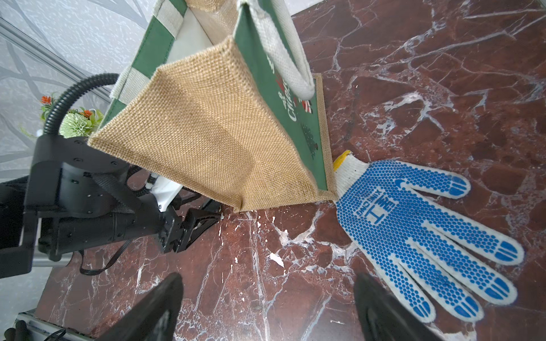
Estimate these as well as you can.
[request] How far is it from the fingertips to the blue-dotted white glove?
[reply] roughly 22.9cm
